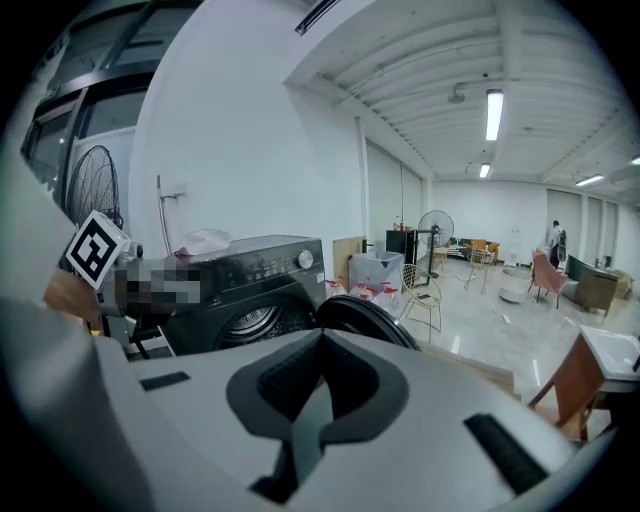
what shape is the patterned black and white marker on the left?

It's a square, tilted so it looks like a diamond.

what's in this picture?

A fisheye view over a gripper of an open black front-load washer in a large white room with scattered furniture.

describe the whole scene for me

A gripper is in the foreground, facing a dark front-loading washing machine with its round door open, next to a white wall. Behind it is a big white room with a shiny floor, ceiling strip lights, a standing fan and assorted chairs and tables. A person is standing toward the back on the right.

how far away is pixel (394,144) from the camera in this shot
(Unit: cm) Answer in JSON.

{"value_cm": 249}

